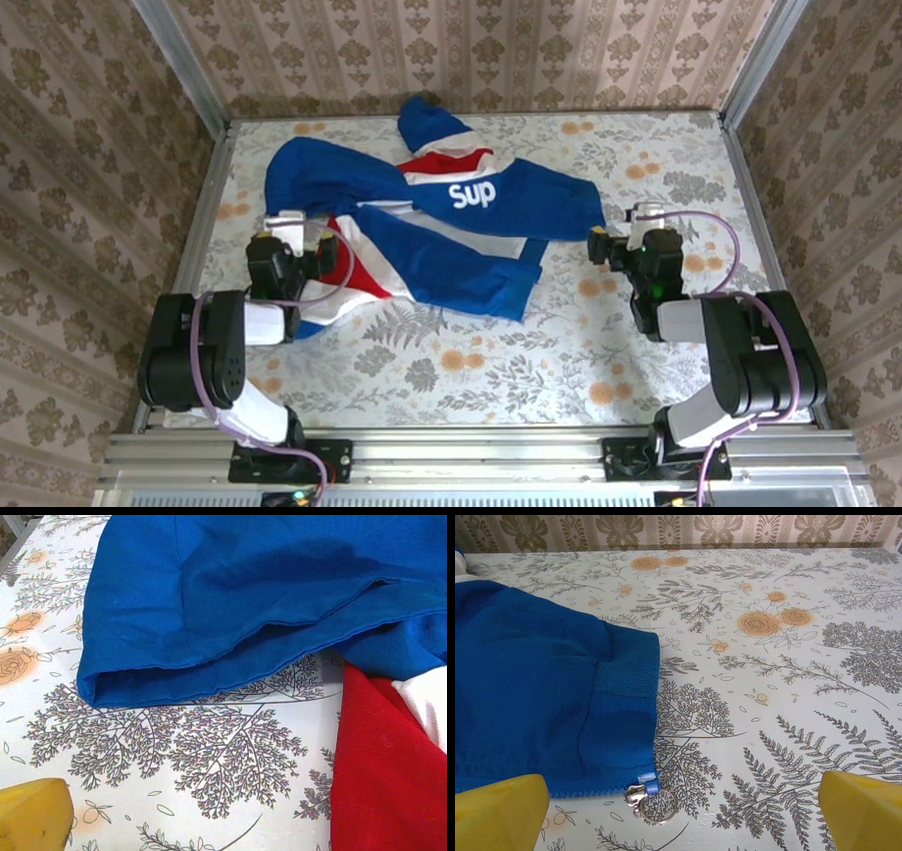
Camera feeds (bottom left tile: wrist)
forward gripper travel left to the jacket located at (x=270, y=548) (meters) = 0.152
